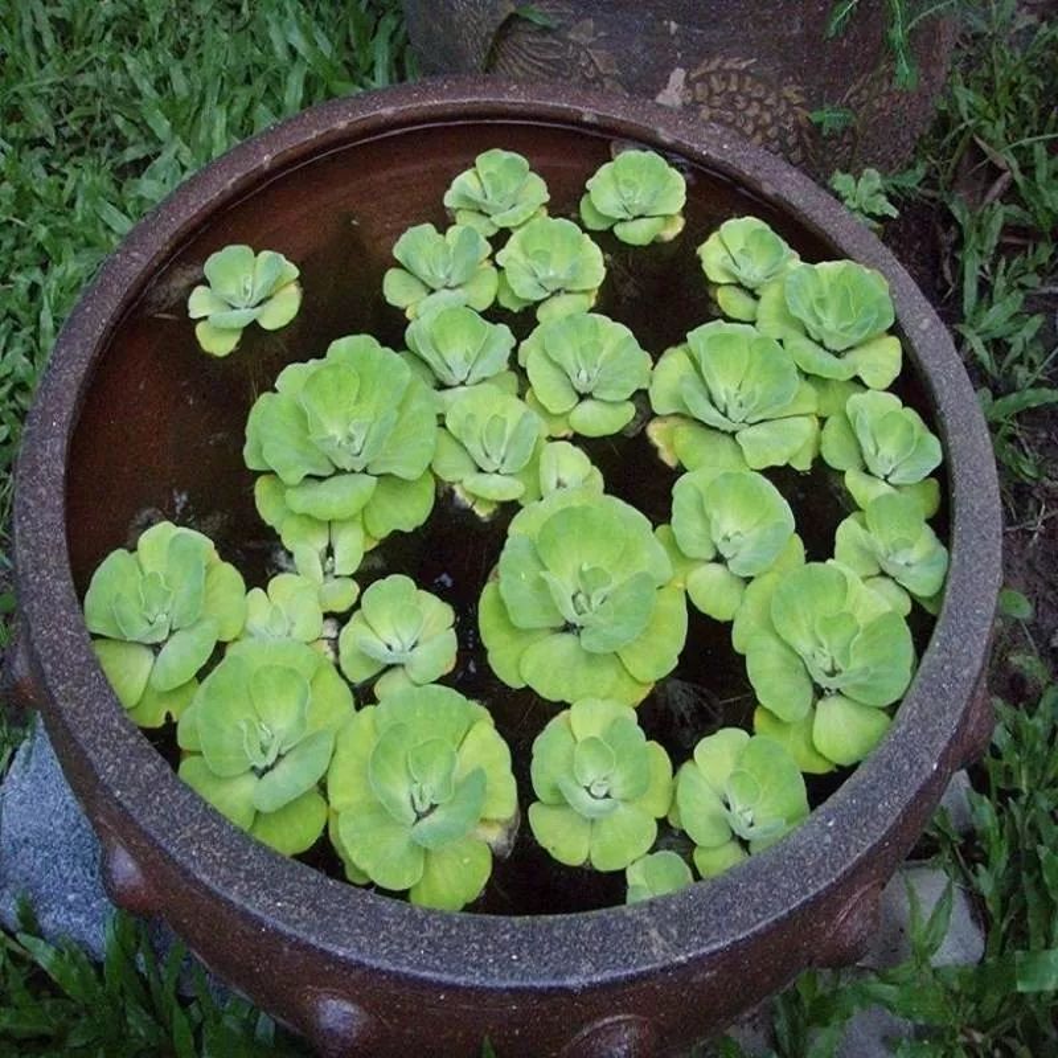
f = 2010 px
Relative to the pot foot bump @ 852,930, how far back does the spot at pixel 609,438 sit?
Answer: 0.6 feet
I'd like to know the distance between the pot foot bump @ 852,930 and the pot rim @ 392,918.
Answer: 0.8 feet
How distant is the spot at pixel 591,255 from the spot at pixel 609,438?
Answer: 0.4 feet
Roughly how far is the spot at pixel 519,8 from the spot at pixel 585,169 in the actual scene?
Answer: 0.8 feet
Between the pot rim @ 392,918 and the spot at pixel 519,8, which is at greater depth?
Answer: the spot at pixel 519,8
